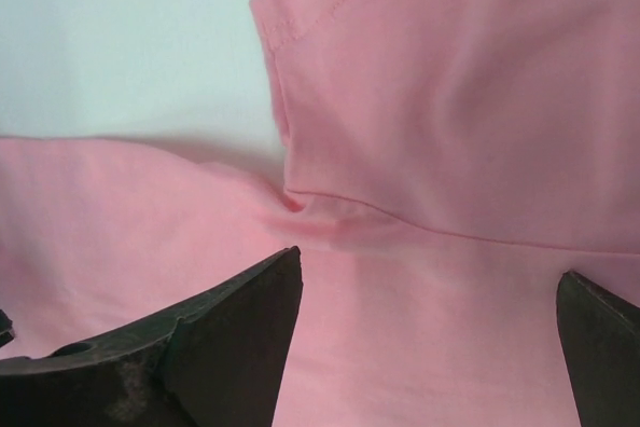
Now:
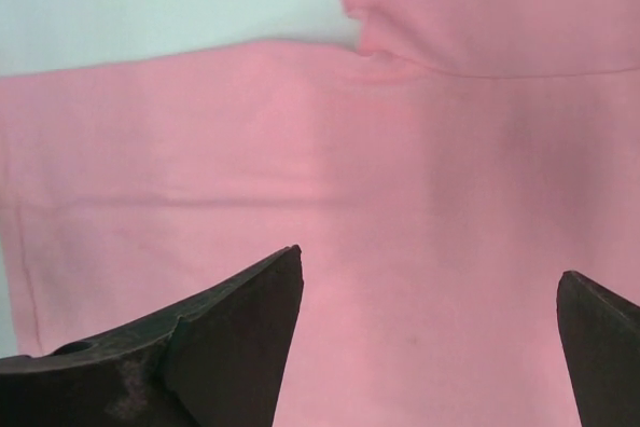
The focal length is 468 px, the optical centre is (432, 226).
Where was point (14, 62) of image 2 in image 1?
out of view
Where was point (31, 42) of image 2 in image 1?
out of view
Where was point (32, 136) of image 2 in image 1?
out of view
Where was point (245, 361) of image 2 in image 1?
on the gripper
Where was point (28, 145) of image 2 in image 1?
out of view
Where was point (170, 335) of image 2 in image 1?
on the gripper
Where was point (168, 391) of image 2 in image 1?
on the gripper
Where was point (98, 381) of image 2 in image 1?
on the gripper
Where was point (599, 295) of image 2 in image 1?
on the gripper
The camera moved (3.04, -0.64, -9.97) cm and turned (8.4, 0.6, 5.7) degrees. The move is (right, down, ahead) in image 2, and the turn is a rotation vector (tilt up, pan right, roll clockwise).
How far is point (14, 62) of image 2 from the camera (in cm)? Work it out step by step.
Same point in image 1: out of view, so can't triangulate
Depth ≈ 36.3 cm
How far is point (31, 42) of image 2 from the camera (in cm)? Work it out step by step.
Same point in image 1: out of view, so can't triangulate
Depth ≈ 35.2 cm
